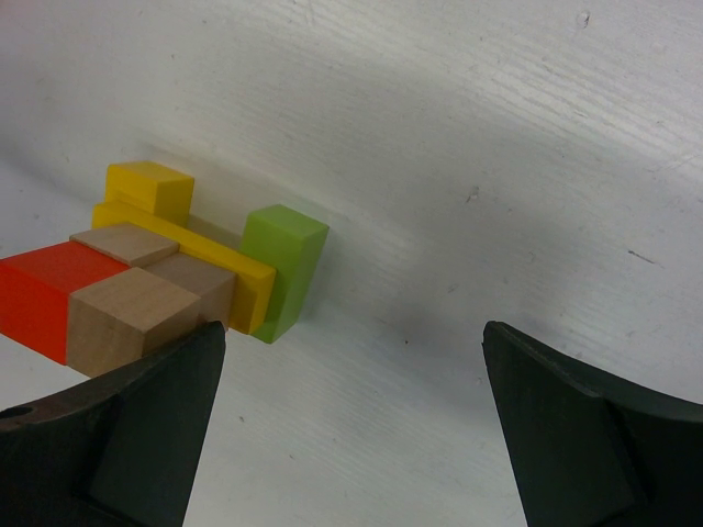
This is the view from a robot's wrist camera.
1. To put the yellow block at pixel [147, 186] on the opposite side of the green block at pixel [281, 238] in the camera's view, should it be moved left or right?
Right
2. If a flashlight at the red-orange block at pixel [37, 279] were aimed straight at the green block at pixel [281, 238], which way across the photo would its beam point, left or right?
Right
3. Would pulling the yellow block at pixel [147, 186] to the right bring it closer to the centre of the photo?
Yes
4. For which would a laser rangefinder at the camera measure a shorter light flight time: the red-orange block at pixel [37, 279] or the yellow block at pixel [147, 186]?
The red-orange block
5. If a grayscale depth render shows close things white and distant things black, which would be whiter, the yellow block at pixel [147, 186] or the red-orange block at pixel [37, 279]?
The red-orange block
